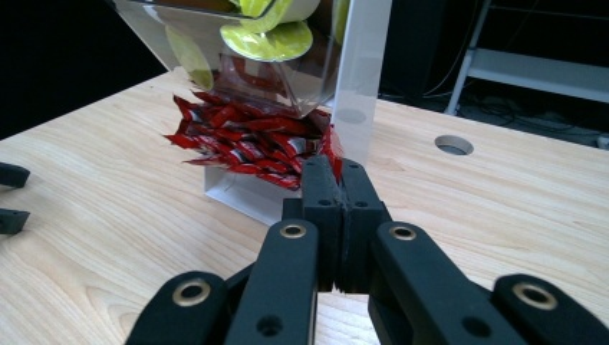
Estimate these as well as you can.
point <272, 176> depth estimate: 232 millimeters
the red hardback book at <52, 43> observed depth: Not in the image
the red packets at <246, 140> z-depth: 249 millimeters
